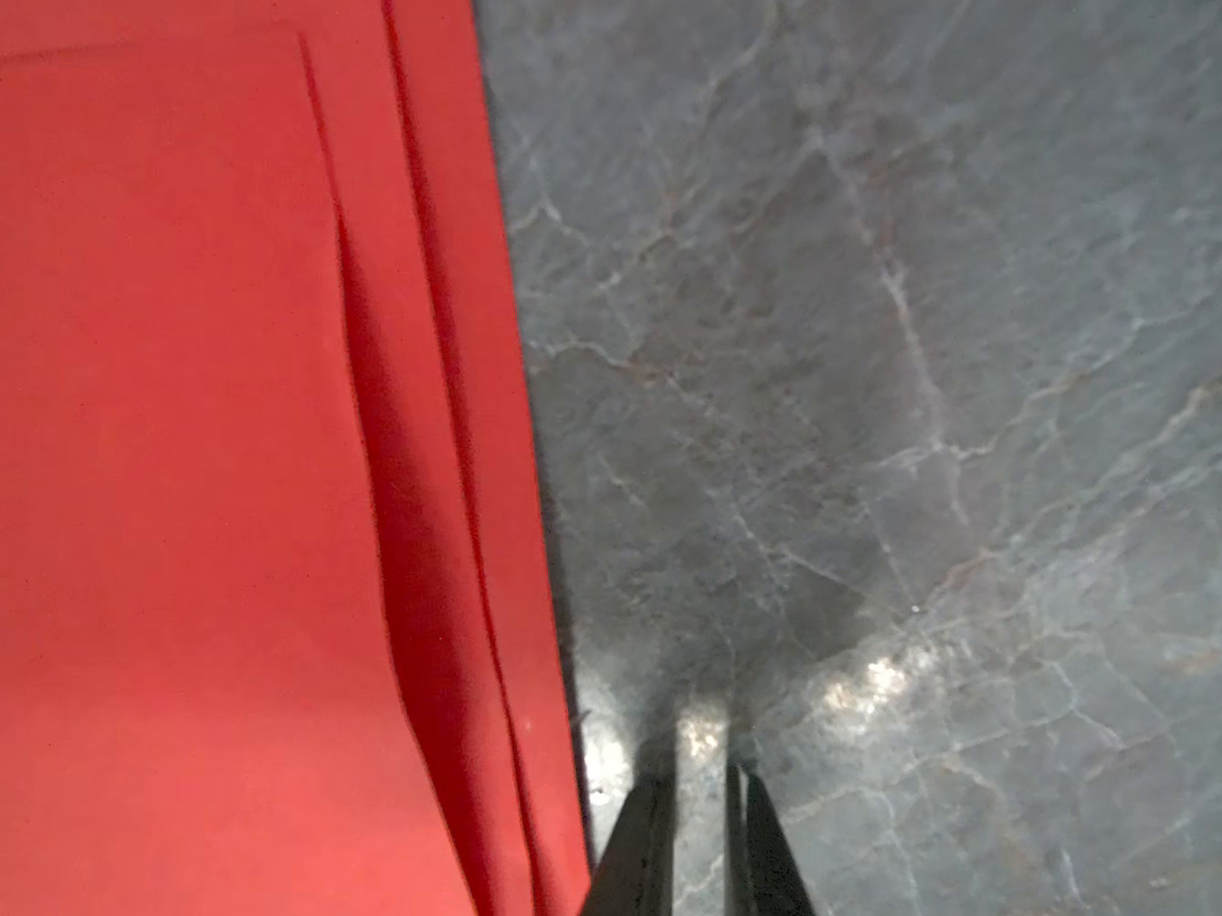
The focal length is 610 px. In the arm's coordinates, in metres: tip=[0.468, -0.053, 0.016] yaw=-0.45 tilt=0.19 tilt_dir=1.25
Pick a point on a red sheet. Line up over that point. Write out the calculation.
Red sheet: at (138, 829)
Spot straight below the gripper: (692, 807)
Gap right in the image: about -0.091 m
Gap up in the image: about -0.003 m
Image right, in the arm's axes = (cos(yaw), sin(yaw)) = (cos(-0.45), sin(-0.45)) = (0.900, -0.435)
Image up, in the arm's axes = (-sin(yaw), cos(yaw)) = (0.435, 0.900)
Move = gap right * image right + gap up * image up = -0.091 * (0.900, -0.435) + (-0.003) * (0.435, 0.900) = (-0.083, 0.037) m
Goal = tip + move = (0.468, -0.053) + (-0.083, 0.037) = (0.385, -0.016) m
Length of the move = sqrt((-0.083)^2 + 0.037^2) = 0.091 m
Lined up before the move (within 0.02 m)? 0.091 >= 0.02, so no
